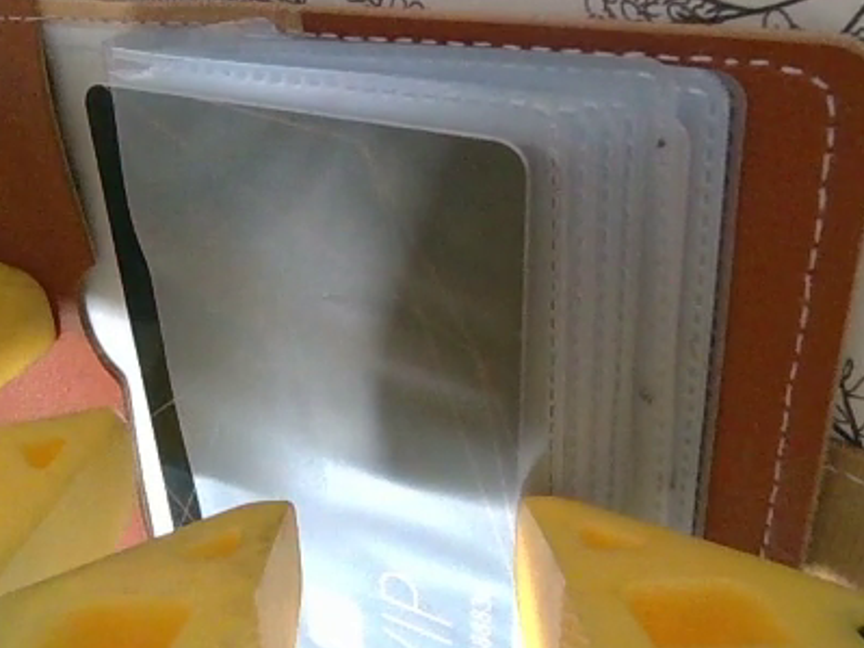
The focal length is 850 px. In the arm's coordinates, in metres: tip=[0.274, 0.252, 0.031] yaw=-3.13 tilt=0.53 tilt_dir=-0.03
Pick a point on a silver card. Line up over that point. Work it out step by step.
Silver card: pixel (328, 324)
Where the gripper would land: (429, 509)
Gap right in the image ≈ -0.013 m
Gap up in the image ≈ 0.021 m
Image right, in the arm's axes = (cos(yaw), sin(yaw)) = (cos(-3.13), sin(-3.13)) = (-1.000, -0.012)
Image up, in the arm's axes = (-sin(yaw), cos(yaw)) = (0.012, -1.000)
Move = gap right · image right + gap up · image up = -0.013 · (-1.000, -0.012) + 0.021 · (0.012, -1.000) = (0.013, -0.021) m
Target = tip + move = (0.274, 0.252) + (0.013, -0.021) = (0.287, 0.231) m
Distance to move = √(0.013² + (-0.021)²) = 0.025 m
Lined up already (within 0.02 m)? 0.025 ≥ 0.02, so no
